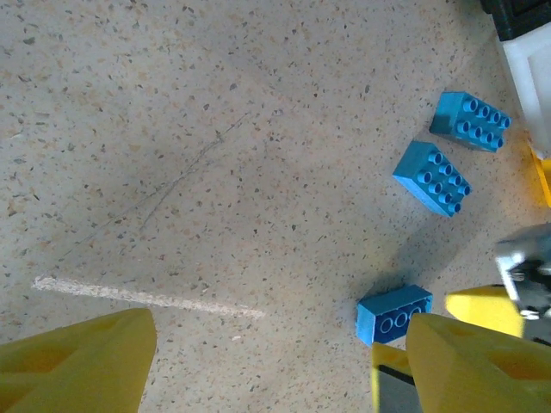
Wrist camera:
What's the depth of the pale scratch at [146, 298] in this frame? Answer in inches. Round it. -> 8
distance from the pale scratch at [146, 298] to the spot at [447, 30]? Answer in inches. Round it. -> 11
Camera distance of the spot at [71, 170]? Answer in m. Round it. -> 0.16
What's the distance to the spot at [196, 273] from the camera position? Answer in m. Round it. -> 0.20
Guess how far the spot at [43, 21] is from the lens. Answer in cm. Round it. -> 14
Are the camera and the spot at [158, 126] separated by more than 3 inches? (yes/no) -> Yes.
